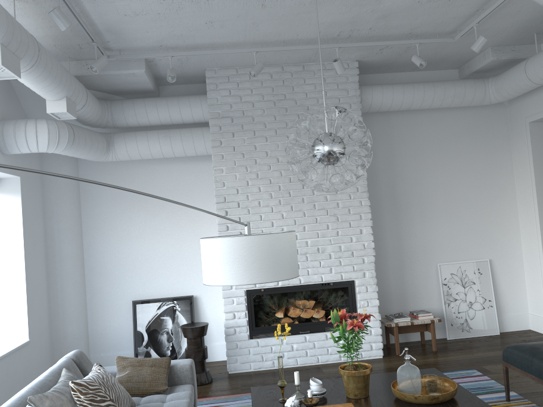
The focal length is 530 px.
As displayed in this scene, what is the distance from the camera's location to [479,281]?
6311 millimetres

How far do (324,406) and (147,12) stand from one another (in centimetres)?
312

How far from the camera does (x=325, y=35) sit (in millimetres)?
4906

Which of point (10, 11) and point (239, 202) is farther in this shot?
point (239, 202)

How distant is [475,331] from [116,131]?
4795 mm

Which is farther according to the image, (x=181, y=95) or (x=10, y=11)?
(x=181, y=95)

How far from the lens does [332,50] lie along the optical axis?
5.38m

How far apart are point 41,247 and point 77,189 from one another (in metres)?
0.79

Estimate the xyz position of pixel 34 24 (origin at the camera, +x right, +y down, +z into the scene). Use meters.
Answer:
(-1.86, -1.41, 4.13)

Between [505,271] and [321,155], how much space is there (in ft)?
14.1

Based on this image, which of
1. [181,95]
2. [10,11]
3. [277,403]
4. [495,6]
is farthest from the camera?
[181,95]

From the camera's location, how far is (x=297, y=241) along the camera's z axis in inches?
221

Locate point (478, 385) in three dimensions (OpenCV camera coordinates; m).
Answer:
(1.75, 1.54, 4.49)

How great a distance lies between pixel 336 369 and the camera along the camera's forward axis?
5.33 m

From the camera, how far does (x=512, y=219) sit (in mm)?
6427

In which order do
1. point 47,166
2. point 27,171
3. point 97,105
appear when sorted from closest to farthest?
point 27,171, point 97,105, point 47,166

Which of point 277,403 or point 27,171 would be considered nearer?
point 27,171

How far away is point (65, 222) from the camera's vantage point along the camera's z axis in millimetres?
5794

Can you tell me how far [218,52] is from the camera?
4923 mm

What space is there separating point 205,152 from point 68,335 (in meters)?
2.47

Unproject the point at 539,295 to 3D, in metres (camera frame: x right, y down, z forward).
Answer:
(3.11, 1.07, 6.14)

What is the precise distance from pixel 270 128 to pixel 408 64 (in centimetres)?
184

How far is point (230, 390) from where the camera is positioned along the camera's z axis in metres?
4.94
